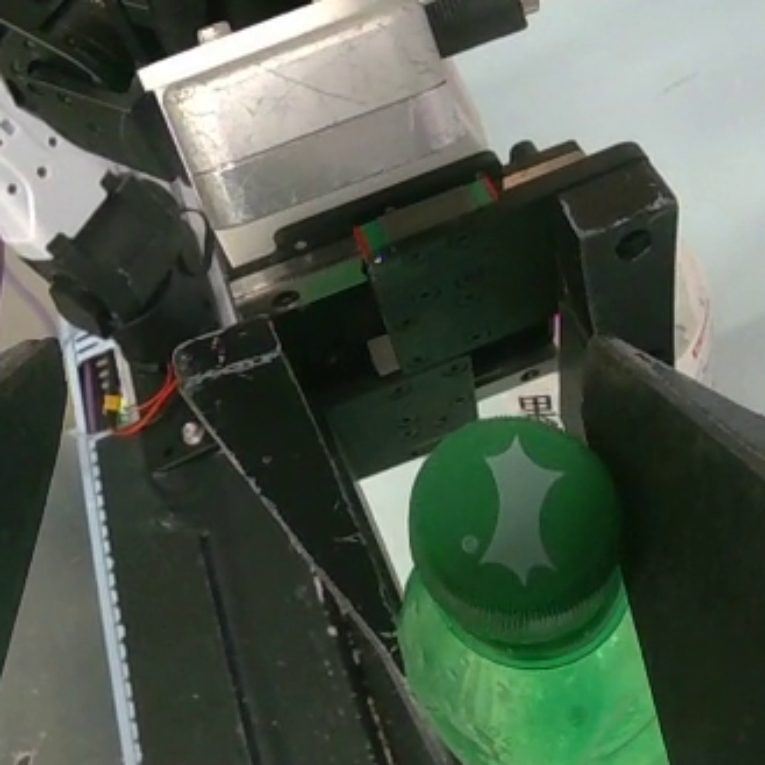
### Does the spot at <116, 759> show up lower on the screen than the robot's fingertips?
yes

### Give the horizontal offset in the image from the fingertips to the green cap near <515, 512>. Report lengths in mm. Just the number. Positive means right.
27

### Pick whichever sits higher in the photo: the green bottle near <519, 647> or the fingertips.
the fingertips

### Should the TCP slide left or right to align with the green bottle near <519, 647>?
right

